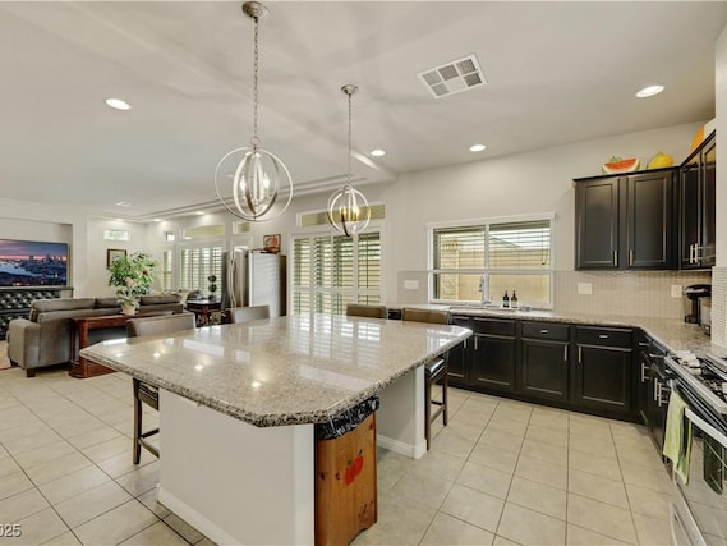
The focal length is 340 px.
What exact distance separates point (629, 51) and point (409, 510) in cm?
320

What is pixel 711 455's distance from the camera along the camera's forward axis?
146cm

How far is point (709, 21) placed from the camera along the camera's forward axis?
2.02m

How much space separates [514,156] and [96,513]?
4962mm

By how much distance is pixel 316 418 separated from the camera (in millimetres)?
1056

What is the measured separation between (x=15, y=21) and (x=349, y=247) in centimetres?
430

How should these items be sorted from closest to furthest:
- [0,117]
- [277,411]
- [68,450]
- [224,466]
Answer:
[277,411]
[224,466]
[68,450]
[0,117]

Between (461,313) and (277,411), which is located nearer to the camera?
(277,411)

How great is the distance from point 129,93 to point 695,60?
4.12m

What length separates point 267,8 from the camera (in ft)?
6.12

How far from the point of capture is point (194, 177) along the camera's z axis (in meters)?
5.05

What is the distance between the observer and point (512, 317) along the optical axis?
3616mm

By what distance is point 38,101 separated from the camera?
110 inches

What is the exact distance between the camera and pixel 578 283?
154 inches

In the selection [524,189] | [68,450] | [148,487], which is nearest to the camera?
[148,487]

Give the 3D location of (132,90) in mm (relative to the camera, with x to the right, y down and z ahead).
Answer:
(-1778, -1402, 2614)

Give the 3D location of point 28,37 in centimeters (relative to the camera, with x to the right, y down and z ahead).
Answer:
(-201, -141, 203)

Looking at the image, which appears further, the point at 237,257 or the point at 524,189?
the point at 237,257

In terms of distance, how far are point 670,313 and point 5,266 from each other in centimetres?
1083

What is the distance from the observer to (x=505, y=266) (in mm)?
4353

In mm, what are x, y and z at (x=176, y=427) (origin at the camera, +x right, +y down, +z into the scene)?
(-1005, 832, 1835)

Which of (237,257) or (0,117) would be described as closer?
(0,117)

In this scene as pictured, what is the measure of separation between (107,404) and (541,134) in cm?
527
